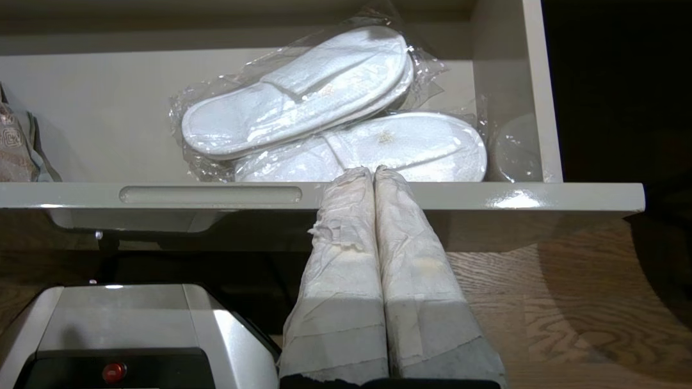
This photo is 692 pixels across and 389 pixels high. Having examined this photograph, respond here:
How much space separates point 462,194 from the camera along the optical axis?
0.272m

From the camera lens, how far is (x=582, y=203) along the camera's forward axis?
27.1 cm

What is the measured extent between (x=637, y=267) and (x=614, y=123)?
1.032 ft

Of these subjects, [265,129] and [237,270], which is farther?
[237,270]

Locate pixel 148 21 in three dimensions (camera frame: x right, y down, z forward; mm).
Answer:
(-260, -228, 544)

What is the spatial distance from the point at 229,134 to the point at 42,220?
201 mm

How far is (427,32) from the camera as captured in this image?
532 mm

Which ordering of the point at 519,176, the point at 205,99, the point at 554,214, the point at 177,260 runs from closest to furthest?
the point at 554,214 < the point at 519,176 < the point at 205,99 < the point at 177,260

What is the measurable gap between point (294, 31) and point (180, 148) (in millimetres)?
209

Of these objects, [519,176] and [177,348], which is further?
[177,348]

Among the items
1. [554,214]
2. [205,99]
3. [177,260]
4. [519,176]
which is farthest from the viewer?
[177,260]

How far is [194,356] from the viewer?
57.1cm

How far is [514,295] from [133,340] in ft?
2.248

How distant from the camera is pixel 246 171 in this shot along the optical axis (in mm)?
457

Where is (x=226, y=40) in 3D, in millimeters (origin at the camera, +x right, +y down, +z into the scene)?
(-154, -199, 537)

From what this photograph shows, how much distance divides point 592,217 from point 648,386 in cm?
74.1

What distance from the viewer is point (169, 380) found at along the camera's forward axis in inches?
22.25

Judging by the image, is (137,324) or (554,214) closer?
(554,214)

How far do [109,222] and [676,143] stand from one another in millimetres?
1084

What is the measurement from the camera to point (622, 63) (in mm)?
966

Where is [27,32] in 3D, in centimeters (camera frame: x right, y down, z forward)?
(-42.4, -21.5, 54.3)

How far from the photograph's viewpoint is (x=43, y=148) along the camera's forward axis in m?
0.500

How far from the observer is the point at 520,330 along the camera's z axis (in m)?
0.805
